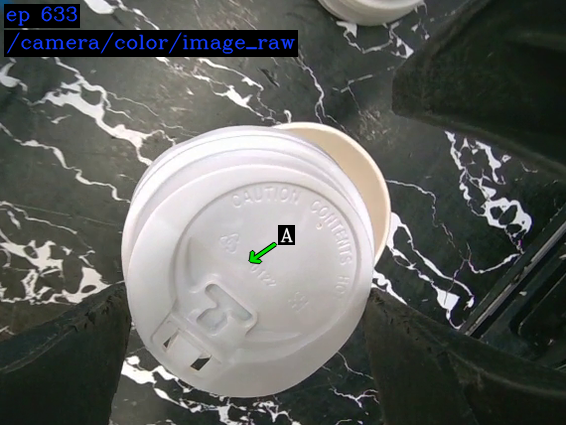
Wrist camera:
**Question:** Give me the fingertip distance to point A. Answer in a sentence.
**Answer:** The distance separating point A from the fingertips is 2.4 centimetres.

